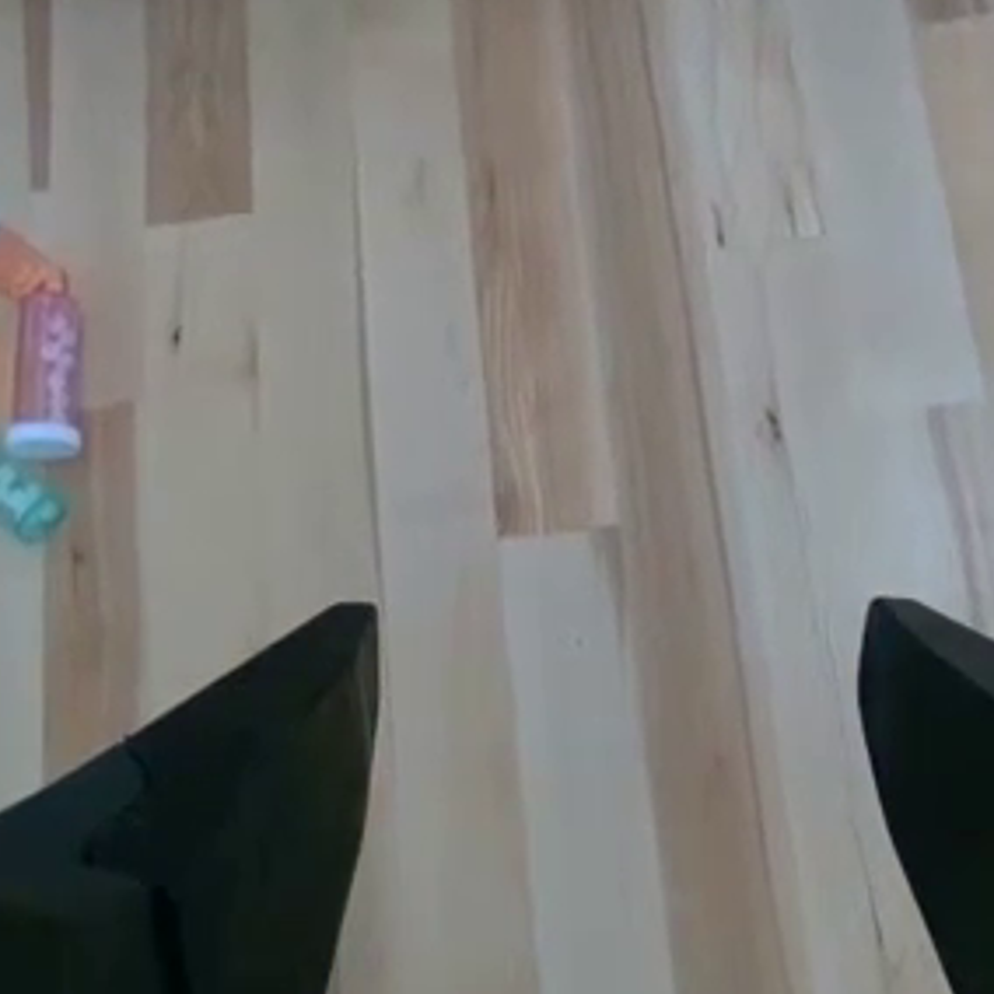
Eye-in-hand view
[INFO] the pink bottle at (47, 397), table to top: 1 in
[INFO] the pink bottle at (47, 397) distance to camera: 17 in
